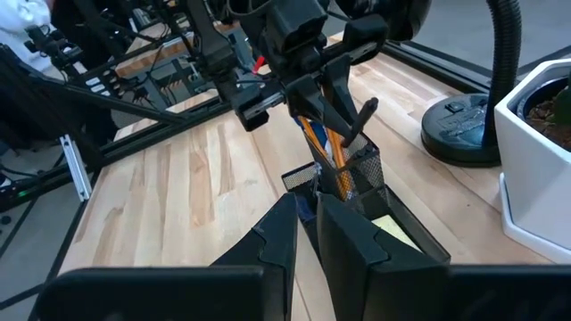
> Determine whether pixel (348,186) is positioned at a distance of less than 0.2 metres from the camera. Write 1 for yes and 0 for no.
0
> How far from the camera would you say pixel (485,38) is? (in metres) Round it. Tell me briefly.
Approximately 2.14 metres.
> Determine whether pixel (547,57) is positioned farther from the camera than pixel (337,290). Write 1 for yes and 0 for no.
1
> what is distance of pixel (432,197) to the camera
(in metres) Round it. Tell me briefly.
Somewhere near 0.35 metres.
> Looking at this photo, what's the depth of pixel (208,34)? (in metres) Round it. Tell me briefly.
Looks like 0.59 metres.
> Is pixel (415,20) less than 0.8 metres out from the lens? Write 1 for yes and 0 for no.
1
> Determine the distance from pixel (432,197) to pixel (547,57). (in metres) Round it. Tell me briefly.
Somewhere around 2.12 metres.
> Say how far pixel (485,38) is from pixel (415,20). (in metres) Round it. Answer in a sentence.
It comes to 2.36 metres.
